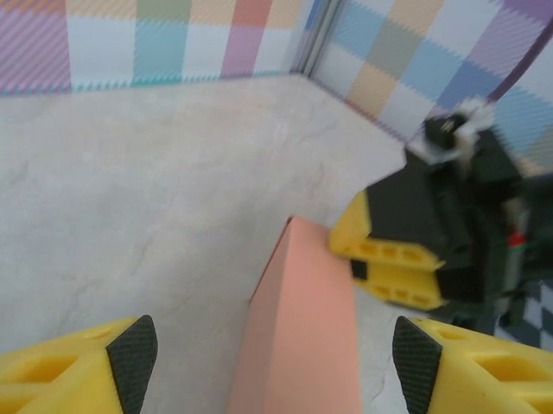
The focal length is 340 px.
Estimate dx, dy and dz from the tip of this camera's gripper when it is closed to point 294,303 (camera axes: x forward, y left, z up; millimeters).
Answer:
(77, -11, -13)

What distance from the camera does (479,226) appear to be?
15.8cm

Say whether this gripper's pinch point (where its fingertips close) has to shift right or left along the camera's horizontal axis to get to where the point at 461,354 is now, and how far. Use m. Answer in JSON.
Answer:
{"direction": "right", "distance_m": 0.038}

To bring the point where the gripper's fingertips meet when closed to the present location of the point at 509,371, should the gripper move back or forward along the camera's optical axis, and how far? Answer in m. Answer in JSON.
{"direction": "back", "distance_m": 0.023}

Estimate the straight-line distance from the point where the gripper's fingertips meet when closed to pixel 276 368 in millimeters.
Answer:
59

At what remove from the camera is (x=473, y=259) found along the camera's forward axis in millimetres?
170

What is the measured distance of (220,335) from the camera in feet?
0.837

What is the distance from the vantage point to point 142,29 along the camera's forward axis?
0.470 m

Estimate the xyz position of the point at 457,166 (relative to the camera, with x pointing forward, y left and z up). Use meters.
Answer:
(0.188, -0.104, 0.023)

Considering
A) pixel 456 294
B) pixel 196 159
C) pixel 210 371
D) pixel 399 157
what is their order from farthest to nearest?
pixel 399 157, pixel 196 159, pixel 210 371, pixel 456 294

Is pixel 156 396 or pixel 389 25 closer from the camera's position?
pixel 156 396

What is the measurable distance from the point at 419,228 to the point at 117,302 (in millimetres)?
212

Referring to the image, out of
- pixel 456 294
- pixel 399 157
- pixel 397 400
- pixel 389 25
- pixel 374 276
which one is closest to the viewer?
pixel 456 294

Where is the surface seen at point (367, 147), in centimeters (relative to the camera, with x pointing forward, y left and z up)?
(58.5, -16.6, 10.4)

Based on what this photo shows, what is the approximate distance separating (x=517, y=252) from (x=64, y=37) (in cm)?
49.8

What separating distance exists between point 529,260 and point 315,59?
711 mm

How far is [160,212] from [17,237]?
0.113 meters

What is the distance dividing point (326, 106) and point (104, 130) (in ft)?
1.380

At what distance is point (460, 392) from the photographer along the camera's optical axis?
0.063 metres

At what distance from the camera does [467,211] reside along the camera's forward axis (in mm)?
169

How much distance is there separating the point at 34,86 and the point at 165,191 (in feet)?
0.784

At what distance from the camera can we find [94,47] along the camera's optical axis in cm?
43.9

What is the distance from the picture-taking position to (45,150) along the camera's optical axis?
33.6 cm

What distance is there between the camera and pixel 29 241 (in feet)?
0.856

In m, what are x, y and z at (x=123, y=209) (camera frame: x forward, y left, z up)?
(0.314, 0.137, -0.001)

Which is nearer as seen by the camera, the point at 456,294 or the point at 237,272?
the point at 456,294

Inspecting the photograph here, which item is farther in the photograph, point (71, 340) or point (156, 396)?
point (156, 396)
